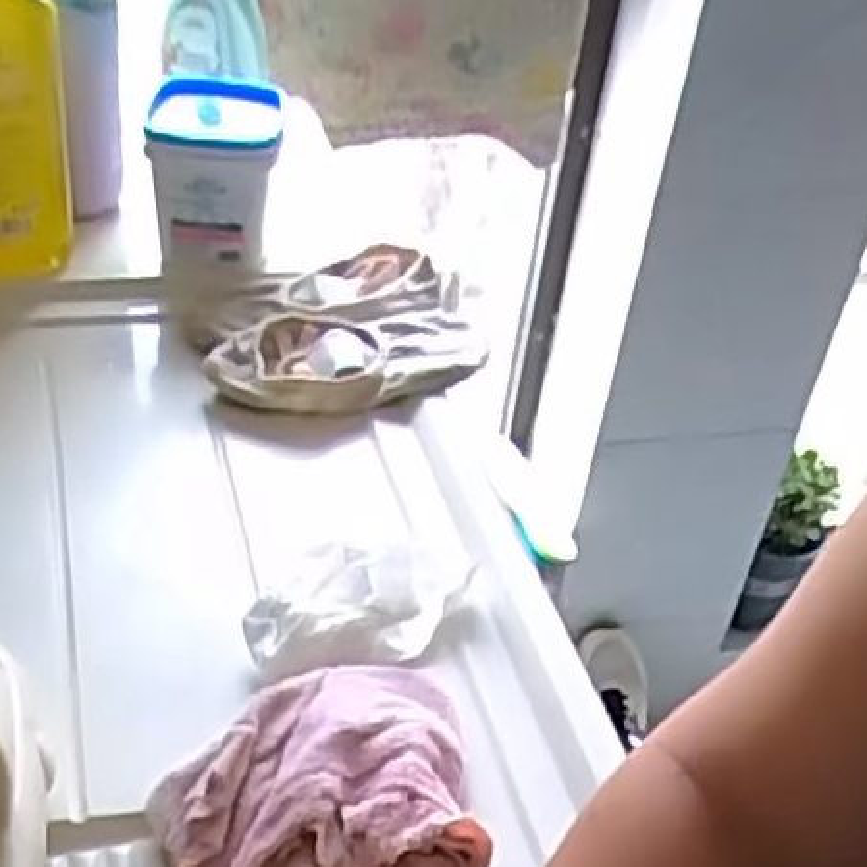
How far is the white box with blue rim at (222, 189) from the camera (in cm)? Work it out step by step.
Edge pixels: (213, 78), (213, 274)
Real span ≈ 12.7 cm
Apparent span = 274 - 78 = 196 px
Focal length ≈ 1280 px
Distance from the camera = focal length × real span / apparent span = 1280 × 12.7 / 196 = 82.9 cm
